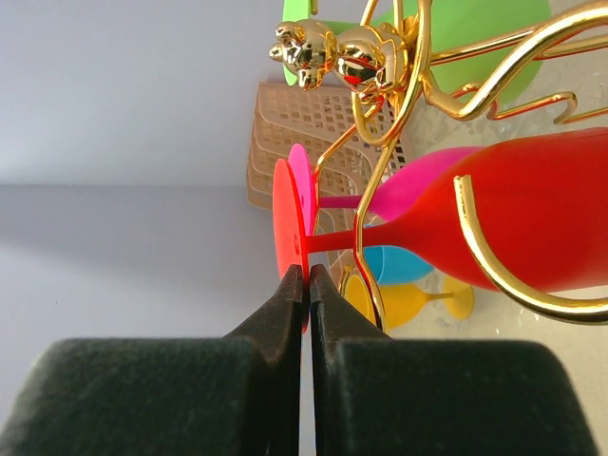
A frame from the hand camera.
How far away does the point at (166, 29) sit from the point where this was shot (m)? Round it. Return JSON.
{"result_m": 0.56}

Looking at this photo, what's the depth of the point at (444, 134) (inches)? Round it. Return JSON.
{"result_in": 23}

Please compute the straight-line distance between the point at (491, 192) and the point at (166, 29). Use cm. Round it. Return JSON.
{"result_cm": 58}

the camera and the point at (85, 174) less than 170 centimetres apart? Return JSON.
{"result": true}

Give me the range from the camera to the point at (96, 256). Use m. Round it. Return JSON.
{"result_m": 0.85}

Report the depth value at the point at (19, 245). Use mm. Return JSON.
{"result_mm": 817}

